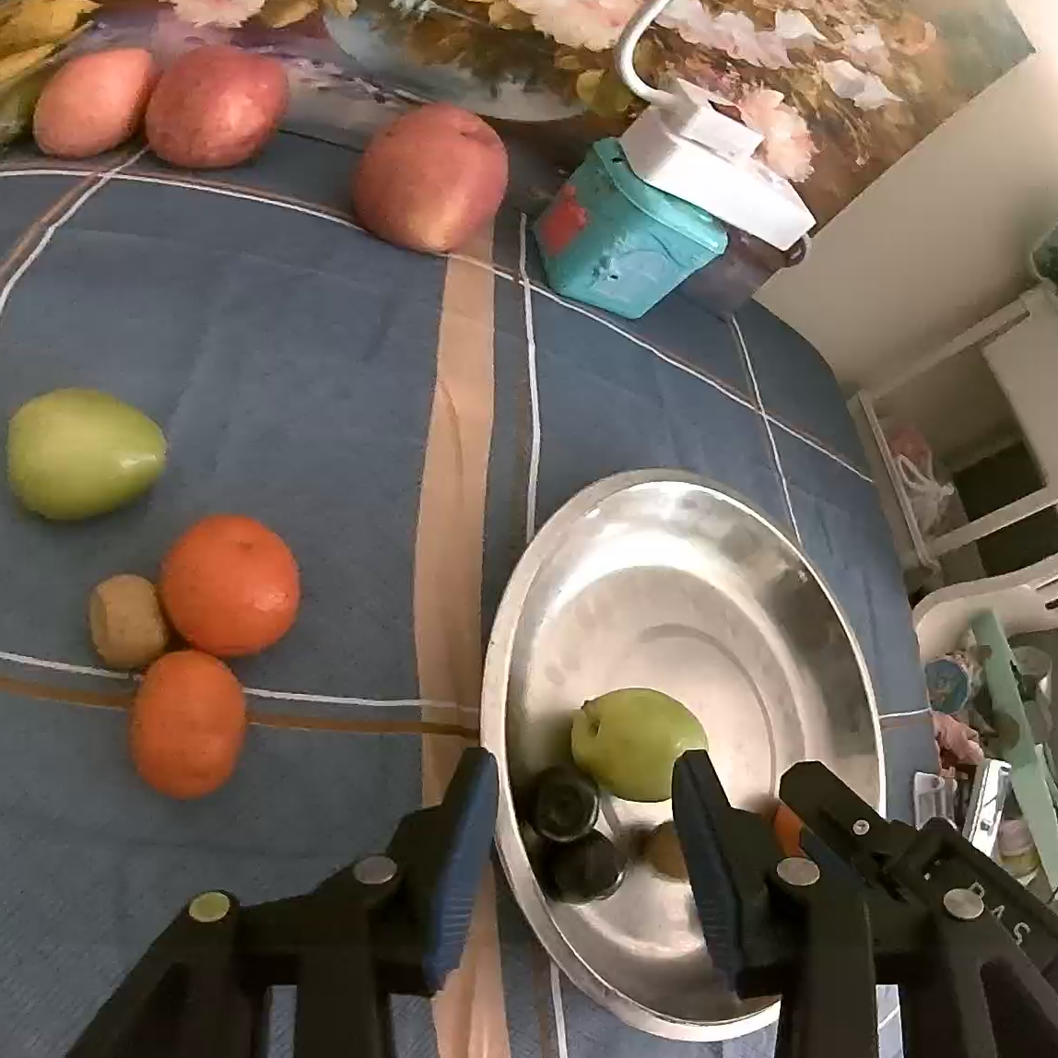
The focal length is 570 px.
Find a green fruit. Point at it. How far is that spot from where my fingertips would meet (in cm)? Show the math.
Where the fingertips would meet: at (577, 759), depth ≈ 13.1 cm
Green fruit: at (628, 736), depth ≈ 17.9 cm
Forward = object depth - fingertip depth = 17.9 - 13.1 = 4.8 cm
Right of the fingertips ≈ 1.6 cm
Down from the fingertips ≈ 0.5 cm
Total distance = √(forward² + right² + down²) = √(4.8² + 1.6² + 0.5²) = 5.1 cm
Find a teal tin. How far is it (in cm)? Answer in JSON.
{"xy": [617, 241], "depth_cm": 25.3}
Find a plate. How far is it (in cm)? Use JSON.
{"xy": [659, 582], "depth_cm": 25.4}
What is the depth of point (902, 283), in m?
0.435
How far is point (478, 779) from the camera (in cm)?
10.4
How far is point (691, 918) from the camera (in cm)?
20.8
